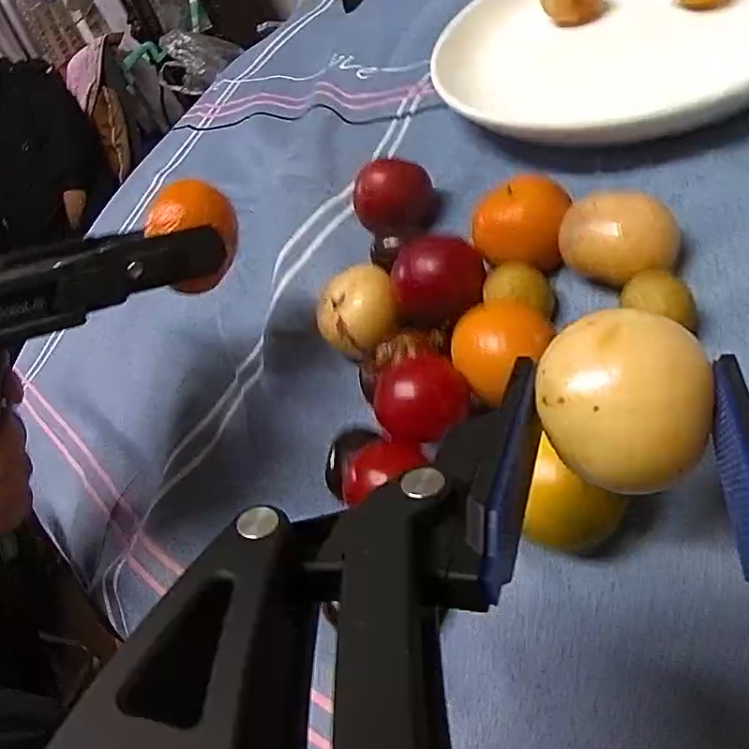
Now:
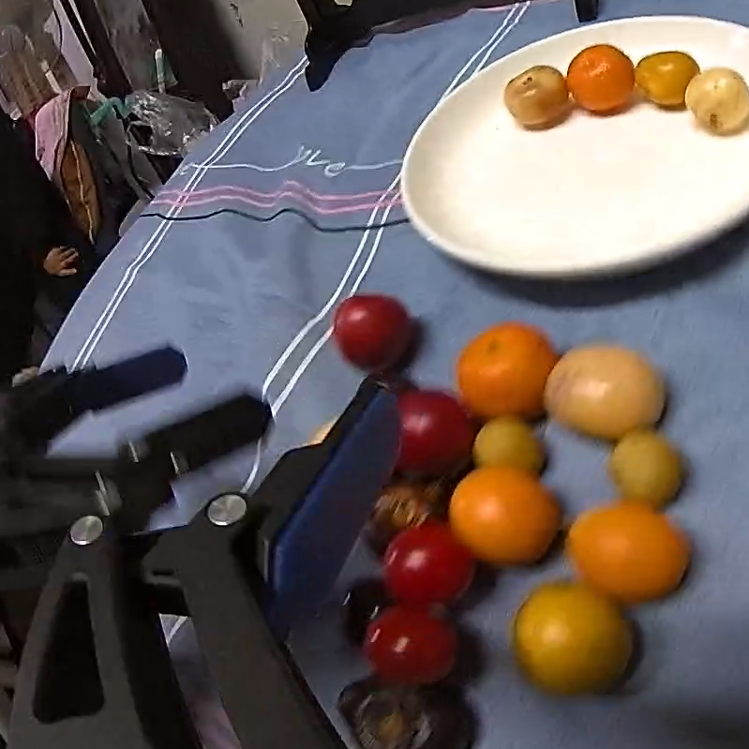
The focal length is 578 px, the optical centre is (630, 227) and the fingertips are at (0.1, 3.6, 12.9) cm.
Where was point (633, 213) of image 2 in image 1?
[657, 83]
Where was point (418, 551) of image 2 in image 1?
[410, 381]
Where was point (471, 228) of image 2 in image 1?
[497, 99]
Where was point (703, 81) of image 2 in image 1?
out of view
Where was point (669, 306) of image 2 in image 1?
[692, 169]
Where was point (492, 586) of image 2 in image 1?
[488, 415]
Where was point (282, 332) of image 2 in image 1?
[304, 207]
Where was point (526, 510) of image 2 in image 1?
[531, 344]
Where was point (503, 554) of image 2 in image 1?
[502, 385]
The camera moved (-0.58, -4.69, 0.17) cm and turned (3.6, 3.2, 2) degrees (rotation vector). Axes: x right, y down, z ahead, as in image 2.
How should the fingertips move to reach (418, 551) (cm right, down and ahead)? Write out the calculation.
Same point in image 1: (410, 381)
Lens distortion: too large to triangulate
Depth ≈ 16.0 cm
Right of the camera ≈ -7.0 cm
Down from the camera ≈ 10.8 cm
From the fingertips = (right, down, depth) - fingertips = (-7.0, 10.8, 16.0) - (0.1, 3.6, 12.9) = (-7.1, 7.2, 3.1) cm
Between the fingers? no
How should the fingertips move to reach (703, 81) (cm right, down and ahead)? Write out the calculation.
Same point in image 1: out of view, so can't triangulate
Depth ≈ 33.6 cm
Right of the camera ≈ 4.3 cm
Down from the camera ≈ -8.7 cm
From the fingertips = (right, down, depth) - fingertips = (4.3, -8.7, 33.6) - (0.1, 3.6, 12.9) = (4.2, -12.3, 20.7) cm
Between the fingers? no
